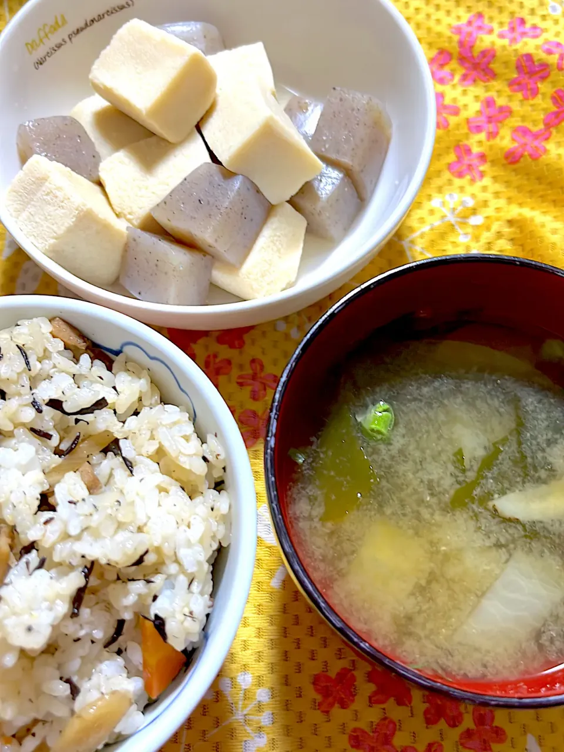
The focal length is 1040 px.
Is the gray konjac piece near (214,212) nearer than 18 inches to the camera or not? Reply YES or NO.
YES
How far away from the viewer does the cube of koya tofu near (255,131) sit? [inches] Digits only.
10.6
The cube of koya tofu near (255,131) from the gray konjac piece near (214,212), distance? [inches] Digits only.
0.9
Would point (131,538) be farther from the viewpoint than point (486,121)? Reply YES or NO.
NO
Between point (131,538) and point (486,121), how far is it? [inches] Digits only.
6.4
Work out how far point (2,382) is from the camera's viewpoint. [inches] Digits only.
9.2
